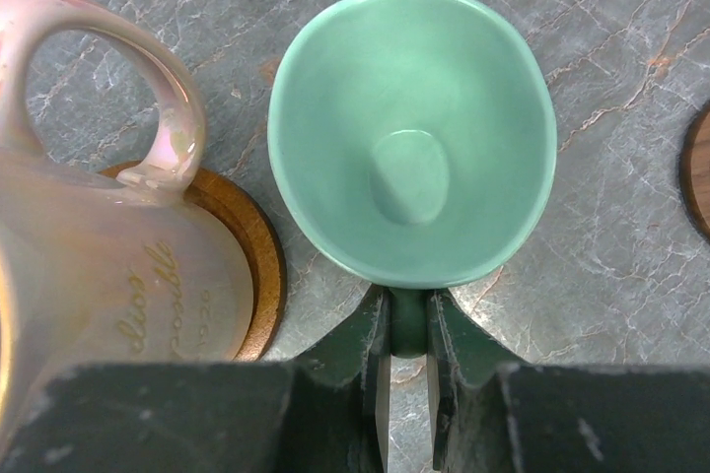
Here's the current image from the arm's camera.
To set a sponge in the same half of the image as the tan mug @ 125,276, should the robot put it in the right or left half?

left

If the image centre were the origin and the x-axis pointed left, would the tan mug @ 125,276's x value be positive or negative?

positive

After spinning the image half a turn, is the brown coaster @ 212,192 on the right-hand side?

yes

